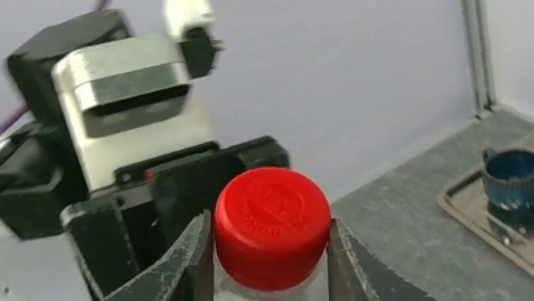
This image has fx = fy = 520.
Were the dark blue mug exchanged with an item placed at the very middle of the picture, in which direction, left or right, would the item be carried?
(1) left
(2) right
2
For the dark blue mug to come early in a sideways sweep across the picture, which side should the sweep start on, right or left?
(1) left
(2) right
2
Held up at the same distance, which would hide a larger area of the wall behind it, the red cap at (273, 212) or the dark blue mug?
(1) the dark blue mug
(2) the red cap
1
